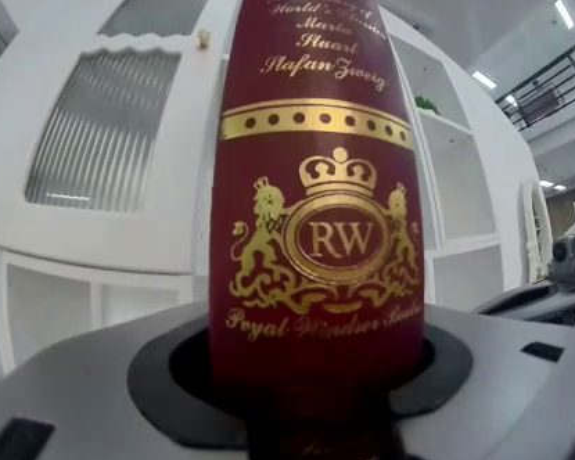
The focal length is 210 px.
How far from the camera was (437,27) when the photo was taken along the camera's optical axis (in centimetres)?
181.5

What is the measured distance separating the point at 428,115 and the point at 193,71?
500 millimetres

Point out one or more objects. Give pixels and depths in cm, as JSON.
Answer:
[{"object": "book", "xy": [323, 179], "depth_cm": 5.1}]

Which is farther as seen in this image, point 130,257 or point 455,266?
point 455,266

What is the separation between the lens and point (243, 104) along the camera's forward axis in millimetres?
57

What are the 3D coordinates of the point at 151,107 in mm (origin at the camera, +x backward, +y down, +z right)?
(-223, -155, -187)

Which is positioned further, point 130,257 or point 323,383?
point 130,257

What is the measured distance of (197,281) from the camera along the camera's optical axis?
22.9 centimetres

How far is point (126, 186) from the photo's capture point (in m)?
0.210

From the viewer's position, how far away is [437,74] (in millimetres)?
497

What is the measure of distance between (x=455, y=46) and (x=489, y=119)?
2882mm

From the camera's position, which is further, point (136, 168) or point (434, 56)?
point (434, 56)

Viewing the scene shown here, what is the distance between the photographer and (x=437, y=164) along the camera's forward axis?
0.573 metres

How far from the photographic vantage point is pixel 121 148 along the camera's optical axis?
211mm

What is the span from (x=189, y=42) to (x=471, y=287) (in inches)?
35.10

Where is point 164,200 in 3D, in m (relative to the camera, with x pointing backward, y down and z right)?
(-0.212, -0.029, -0.135)

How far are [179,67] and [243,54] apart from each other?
0.271 meters

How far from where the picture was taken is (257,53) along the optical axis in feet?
0.179
